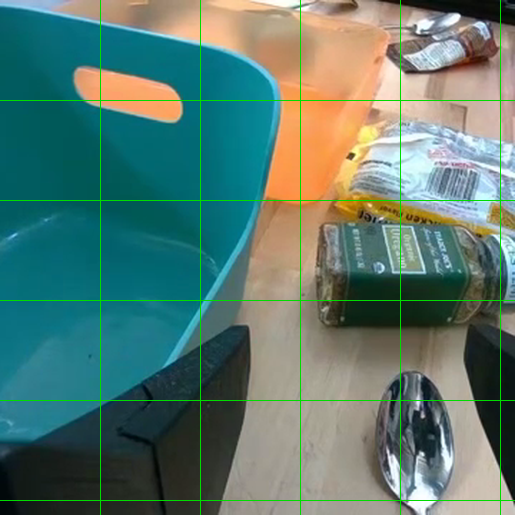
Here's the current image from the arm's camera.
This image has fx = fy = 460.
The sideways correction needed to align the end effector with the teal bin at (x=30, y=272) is 173 mm to the left.
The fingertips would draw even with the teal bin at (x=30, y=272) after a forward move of 143 mm.
